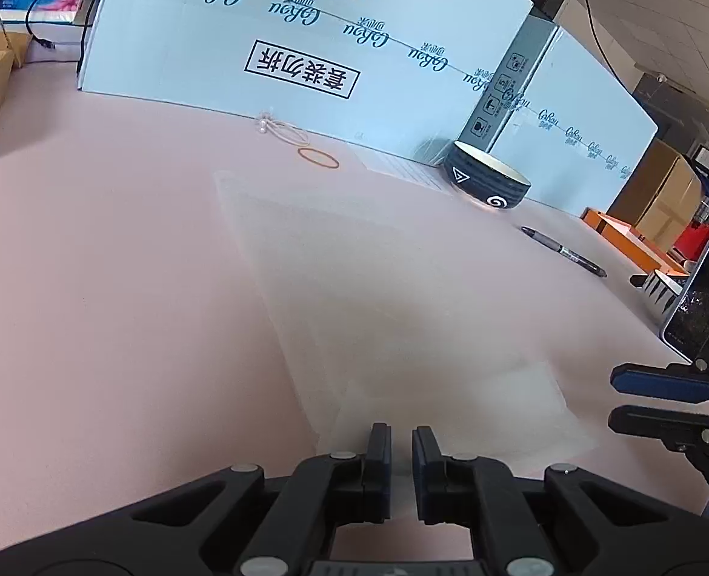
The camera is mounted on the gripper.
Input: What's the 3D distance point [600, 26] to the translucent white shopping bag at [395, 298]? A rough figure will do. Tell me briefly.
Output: Roughly 256 inches in a straight line.
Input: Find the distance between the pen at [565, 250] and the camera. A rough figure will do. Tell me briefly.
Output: It's about 21 inches away.
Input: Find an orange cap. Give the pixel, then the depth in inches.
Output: I don't see any orange cap in this image.
